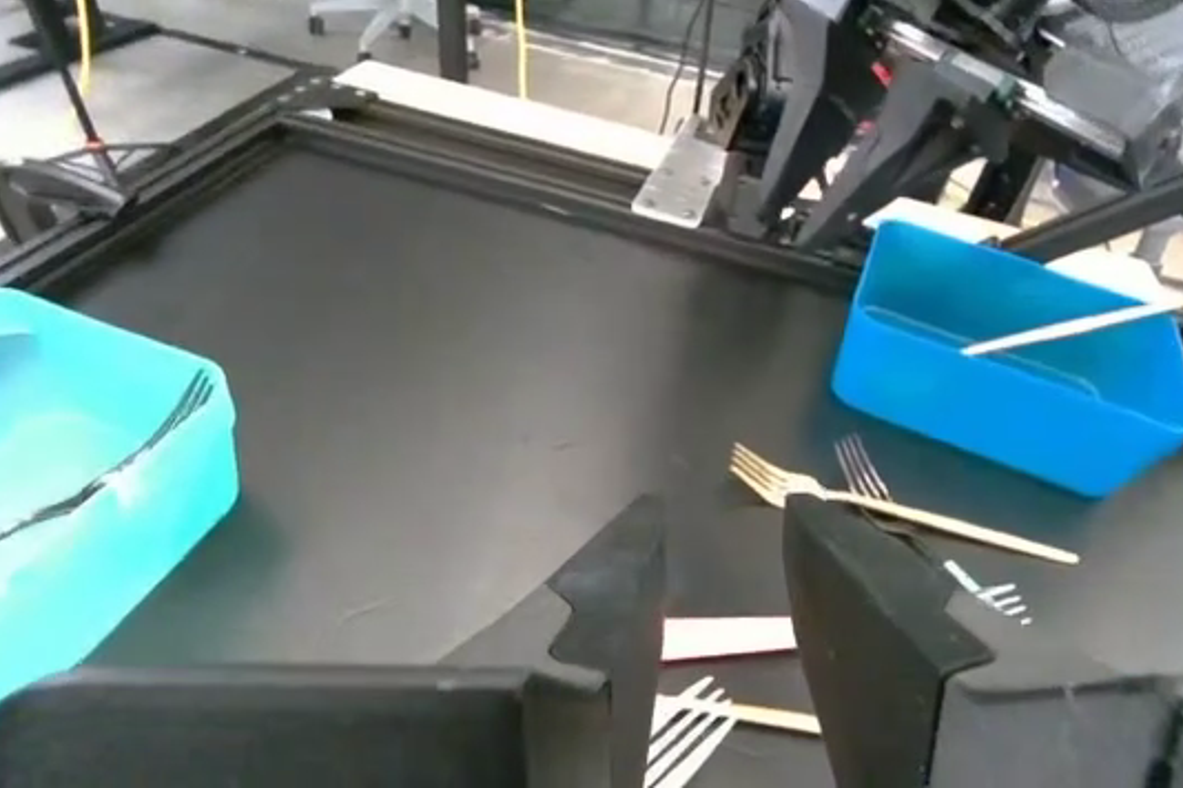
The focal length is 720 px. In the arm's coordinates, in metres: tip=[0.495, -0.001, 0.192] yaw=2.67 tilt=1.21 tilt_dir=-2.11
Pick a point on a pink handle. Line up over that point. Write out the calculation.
Pink handle: at (721, 640)
Going straight down, the gripper lands: below the image
Error right in the image ≈ 0.048 m
Error up in the image ≈ 0.087 m
Image right, in the arm's axes = (cos(yaw), sin(yaw)) = (cos(2.67), sin(2.67)) = (-0.891, 0.454)
Image up, in the arm's axes = (-sin(yaw), cos(yaw)) = (-0.454, -0.891)
Move = error right × image right + error up × image up = 0.048 × (-0.891, 0.454) + 0.087 × (-0.454, -0.891) = (-0.082, -0.056) m
New position = tip + move = (0.495, -0.001) + (-0.082, -0.056) = (0.413, -0.057) m
Length of the move = √((-0.082)² + (-0.056)²) = 0.099 m
Lined up to begin with (within 0.02 m)? 0.099 ≥ 0.02, so no
